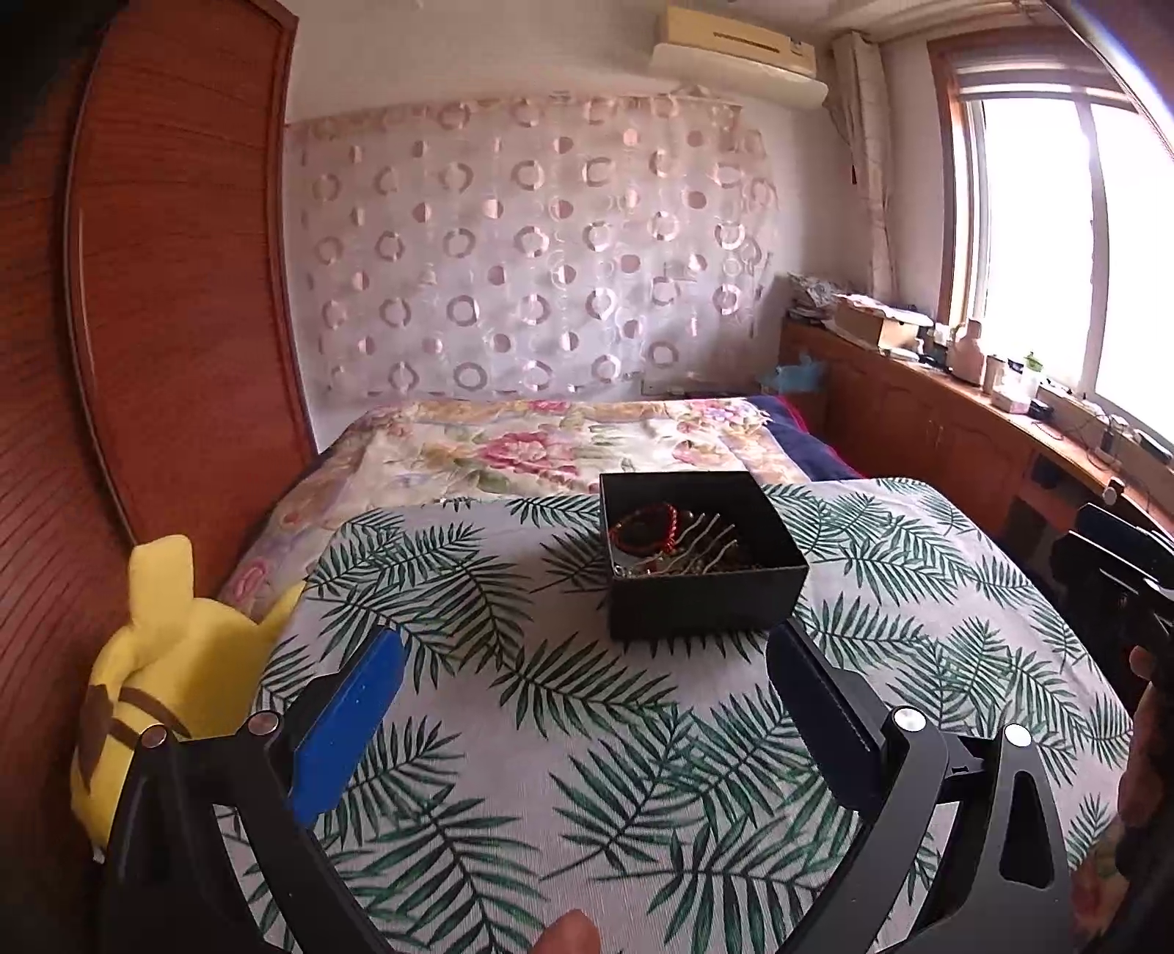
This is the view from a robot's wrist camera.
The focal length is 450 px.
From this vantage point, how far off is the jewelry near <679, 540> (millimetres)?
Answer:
326 mm
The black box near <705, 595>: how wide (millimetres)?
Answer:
137 mm
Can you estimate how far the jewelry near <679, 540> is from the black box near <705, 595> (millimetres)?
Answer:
68 mm
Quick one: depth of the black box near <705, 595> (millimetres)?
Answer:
265 mm
